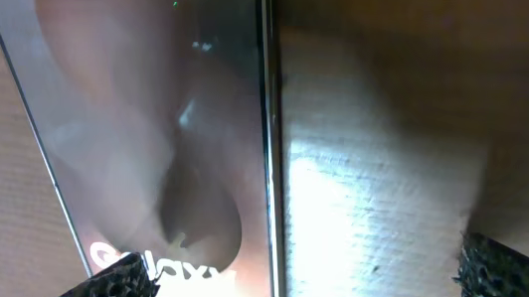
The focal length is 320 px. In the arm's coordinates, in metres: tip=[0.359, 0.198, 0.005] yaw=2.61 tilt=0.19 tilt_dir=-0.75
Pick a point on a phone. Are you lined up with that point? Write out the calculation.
Phone: at (142, 54)
Going straight down, the gripper lands at: (301, 242)
Gap right in the picture ~ -0.044 m
Gap up in the picture ~ 0.061 m
Picture right, in the arm's axes = (cos(yaw), sin(yaw)) = (cos(2.61), sin(2.61)) = (-0.862, 0.507)
Picture up, in the arm's axes = (-sin(yaw), cos(yaw)) = (-0.507, -0.862)
Move = gap right * picture right + gap up * picture up = -0.044 * (-0.862, 0.507) + 0.061 * (-0.507, -0.862) = (0.007, -0.075) m
Goal = tip + move = (0.359, 0.198) + (0.007, -0.075) = (0.366, 0.123) m
Distance to move = sqrt(0.007**2 + (-0.075)**2) = 0.075 m
Lined up (within 0.02 m)? 0.075 >= 0.02, so no
